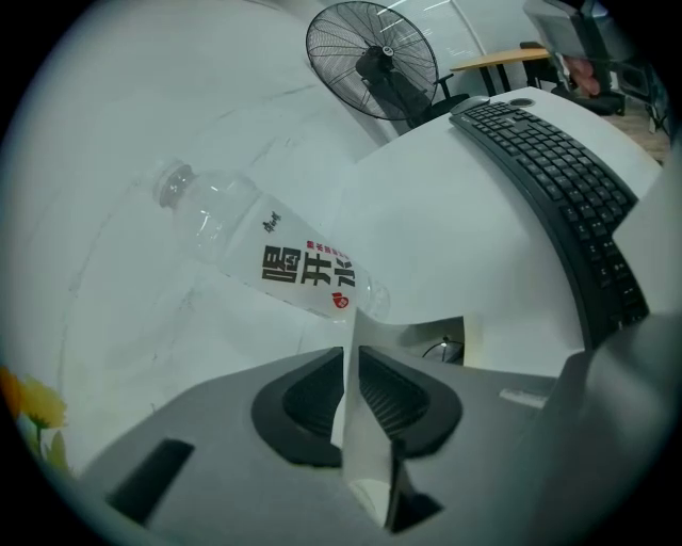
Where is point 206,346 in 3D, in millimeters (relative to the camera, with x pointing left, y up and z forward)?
(153, -82, 137)

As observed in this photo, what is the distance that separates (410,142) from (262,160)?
0.354 m

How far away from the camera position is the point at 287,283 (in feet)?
0.288

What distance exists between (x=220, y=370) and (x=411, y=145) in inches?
21.86

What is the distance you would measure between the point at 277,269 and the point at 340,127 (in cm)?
64.9

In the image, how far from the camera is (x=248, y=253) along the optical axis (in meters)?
0.074

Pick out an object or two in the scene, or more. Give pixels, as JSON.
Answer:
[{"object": "clear water bottle", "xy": [266, 261]}]

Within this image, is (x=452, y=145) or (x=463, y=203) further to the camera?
(x=452, y=145)

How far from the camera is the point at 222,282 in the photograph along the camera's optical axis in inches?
6.50

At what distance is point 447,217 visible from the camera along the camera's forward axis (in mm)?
198

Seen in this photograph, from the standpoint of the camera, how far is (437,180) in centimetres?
23.2

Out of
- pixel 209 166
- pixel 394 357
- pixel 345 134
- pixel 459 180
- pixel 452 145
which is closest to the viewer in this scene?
pixel 394 357

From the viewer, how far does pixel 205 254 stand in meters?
0.153

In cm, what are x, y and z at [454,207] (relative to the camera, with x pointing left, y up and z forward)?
(-15.8, 9.2, 19.6)

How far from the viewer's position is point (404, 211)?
0.830 ft

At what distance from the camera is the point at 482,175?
0.179 meters

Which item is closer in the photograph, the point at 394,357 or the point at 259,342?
the point at 394,357

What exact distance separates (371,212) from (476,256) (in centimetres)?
20.2
